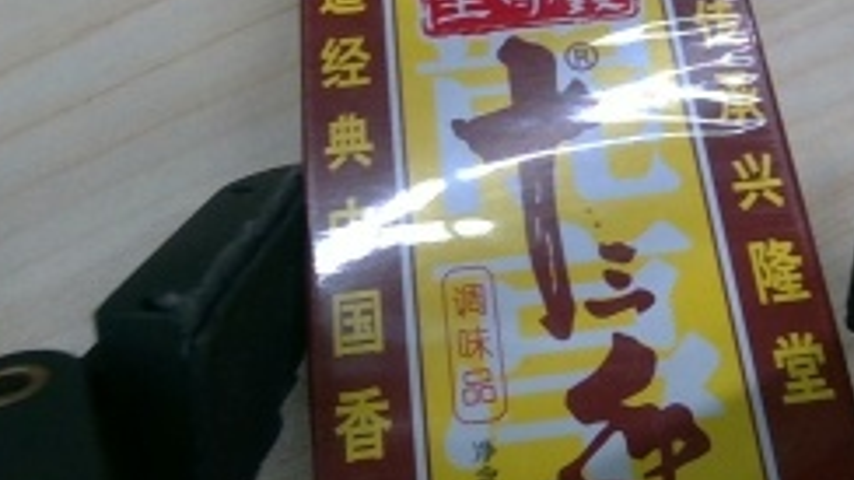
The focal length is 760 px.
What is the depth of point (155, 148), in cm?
11.7
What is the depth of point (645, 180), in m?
0.089
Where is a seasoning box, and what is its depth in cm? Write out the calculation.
Pixel: (568, 180)
Edges: (310, 170), (790, 155)
Apparent size = sqrt((790 - 310)^2 + (170 - 155)^2) = 480 px
Physical size ≈ 5.7 cm
Depth = focal length * physical size / apparent size = 760 * 5.7 / 480 = 9.0 cm
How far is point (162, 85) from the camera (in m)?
0.121
